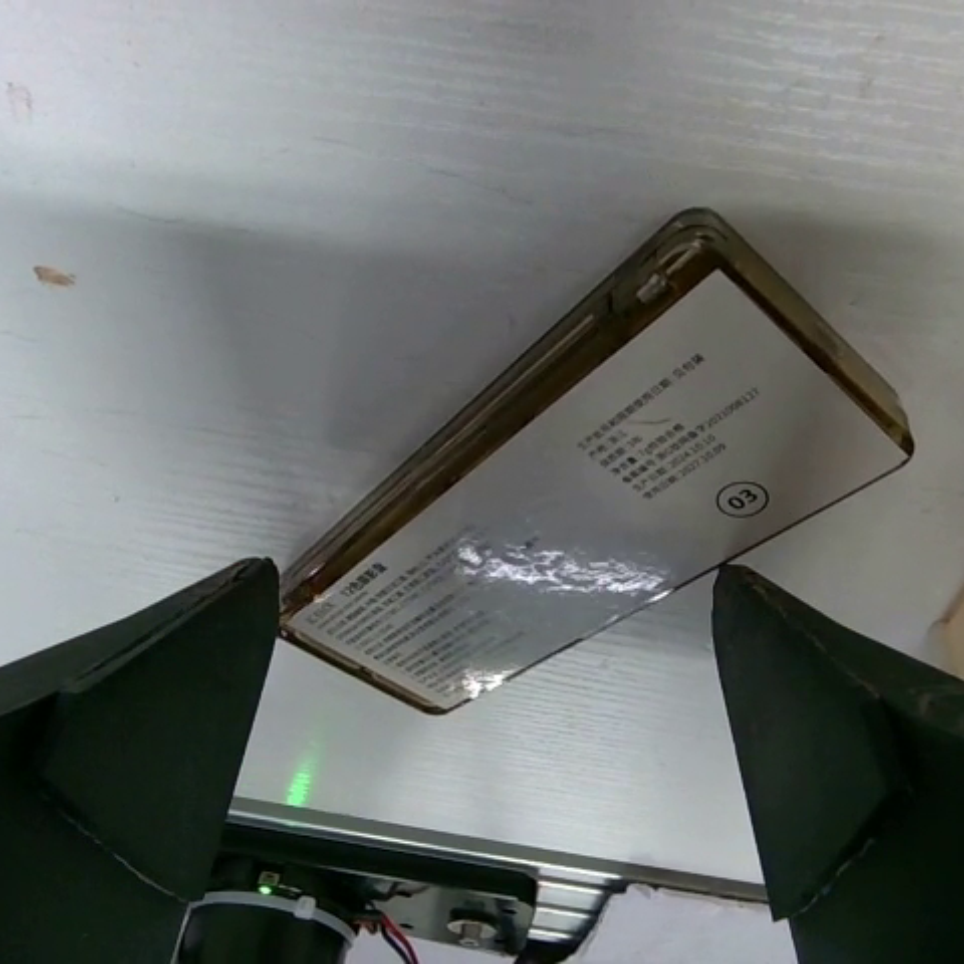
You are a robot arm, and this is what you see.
the brownish flat palette seen at (595, 493) lateral offset from jaws:
0.02 metres to the right
the brownish flat palette seen at (595, 493) z distance from camera:
0.14 metres
